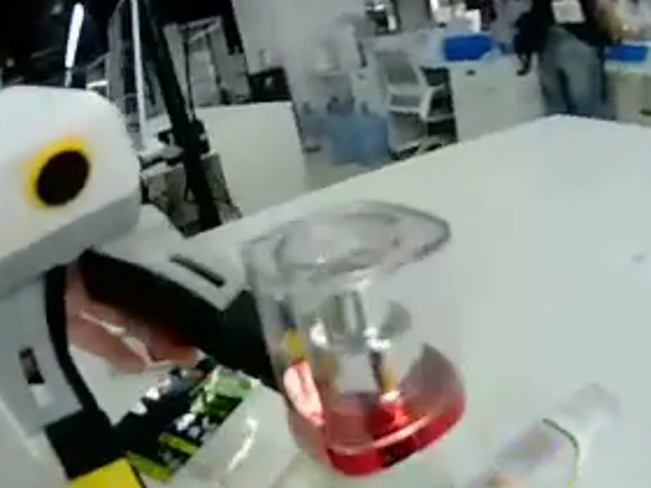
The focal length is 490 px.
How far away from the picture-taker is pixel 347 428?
9.9 cm

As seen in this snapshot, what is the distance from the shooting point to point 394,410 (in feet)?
0.324

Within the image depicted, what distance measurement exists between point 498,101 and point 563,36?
719 mm

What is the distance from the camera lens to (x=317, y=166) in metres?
3.988

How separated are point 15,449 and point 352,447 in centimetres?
33.1

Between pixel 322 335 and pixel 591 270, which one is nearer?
pixel 322 335

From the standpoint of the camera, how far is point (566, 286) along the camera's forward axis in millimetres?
359

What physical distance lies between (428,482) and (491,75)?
2782 millimetres

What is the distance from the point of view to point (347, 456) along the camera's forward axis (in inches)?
3.87

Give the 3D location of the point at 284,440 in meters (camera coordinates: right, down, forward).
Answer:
(-0.021, 0.101, 0.237)

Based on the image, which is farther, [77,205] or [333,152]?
[333,152]

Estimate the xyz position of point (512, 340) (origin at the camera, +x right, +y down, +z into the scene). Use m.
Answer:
(0.129, 0.064, 0.313)

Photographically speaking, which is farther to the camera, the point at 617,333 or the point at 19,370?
the point at 617,333

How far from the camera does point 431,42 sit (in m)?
3.086

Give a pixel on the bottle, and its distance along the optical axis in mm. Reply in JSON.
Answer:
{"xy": [366, 417], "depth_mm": 99}

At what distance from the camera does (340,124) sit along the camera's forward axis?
147.80 inches

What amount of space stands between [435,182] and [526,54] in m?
2.129

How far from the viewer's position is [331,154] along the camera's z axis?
390.6cm
